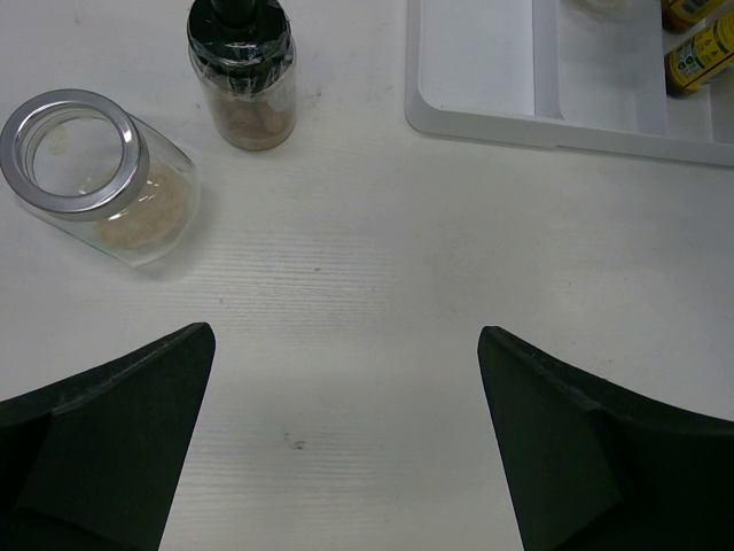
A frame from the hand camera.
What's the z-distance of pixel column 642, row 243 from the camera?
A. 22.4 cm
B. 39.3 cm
B
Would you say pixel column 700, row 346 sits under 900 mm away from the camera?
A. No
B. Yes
B
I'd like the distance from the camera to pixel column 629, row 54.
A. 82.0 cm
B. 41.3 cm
B
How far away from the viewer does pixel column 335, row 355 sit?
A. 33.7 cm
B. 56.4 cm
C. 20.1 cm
A
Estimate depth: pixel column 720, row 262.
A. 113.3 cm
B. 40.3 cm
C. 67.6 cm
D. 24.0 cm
B
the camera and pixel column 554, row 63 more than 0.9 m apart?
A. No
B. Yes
A
